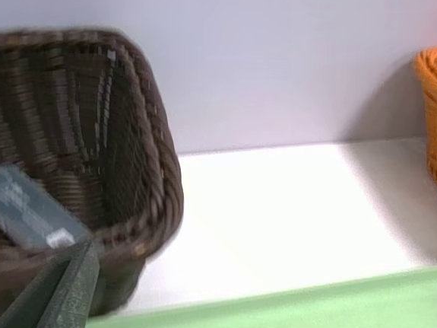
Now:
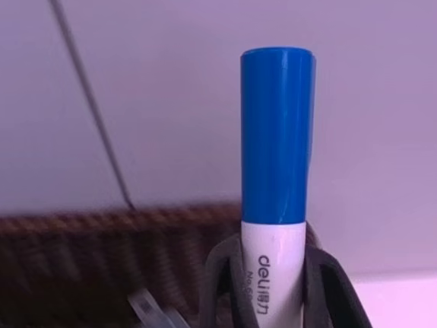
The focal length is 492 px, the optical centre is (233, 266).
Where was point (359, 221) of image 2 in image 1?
[189, 69]
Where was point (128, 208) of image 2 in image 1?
out of view
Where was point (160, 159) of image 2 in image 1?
out of view
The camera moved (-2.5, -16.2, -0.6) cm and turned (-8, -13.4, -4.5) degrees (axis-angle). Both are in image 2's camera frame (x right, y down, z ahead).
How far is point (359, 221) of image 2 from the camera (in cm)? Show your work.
In image 1: (189, 69)
Lens distortion: small
With the camera's turn undone = (189, 69) rotated by (8, 13.4, 4.5) degrees = (326, -17)
Parallax in y = -17 − 221 = -238 px
Pixels from centre = -17 − 266 = -283 px
Depth = (focal length × move down − pixels from centre × move ahead) ÷ parallax = (492 × (-16.2) − (-283) × (-0.6)) ÷ (-238) = (-7970.4 − 169.8) ÷ (-238) = -8140.2 ÷ (-238) = 34.2 cm
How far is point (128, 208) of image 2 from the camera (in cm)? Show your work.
In image 1: out of view, so can't triangulate
Estimated depth ≈ 32.2 cm
